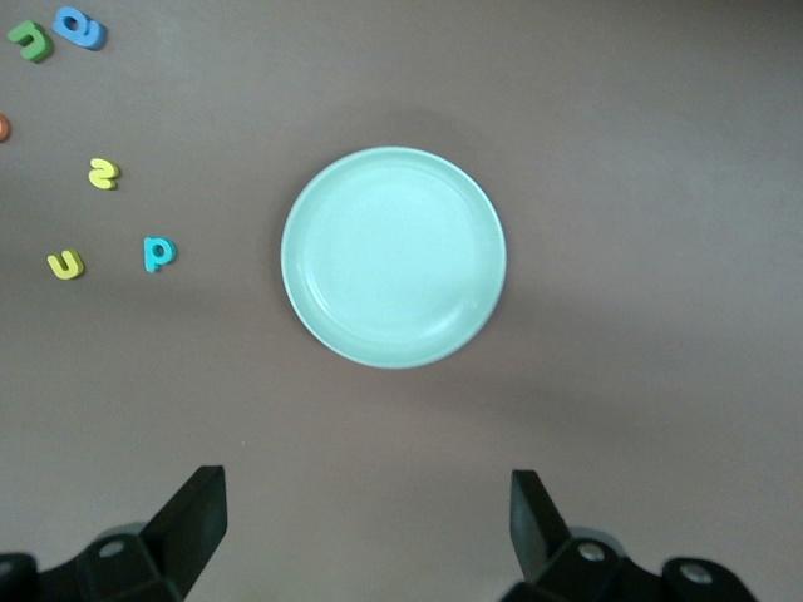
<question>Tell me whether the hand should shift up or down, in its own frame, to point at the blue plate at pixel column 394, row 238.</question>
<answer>In the tool frame, pointing straight at the blue plate at pixel column 394, row 238 requires the gripper to move up.</answer>
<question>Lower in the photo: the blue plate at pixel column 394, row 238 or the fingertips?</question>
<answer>The fingertips are lower in the photo.</answer>
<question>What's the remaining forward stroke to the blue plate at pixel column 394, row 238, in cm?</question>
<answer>The approach depth from the fingertips to the blue plate at pixel column 394, row 238 is about 29.5 cm.</answer>
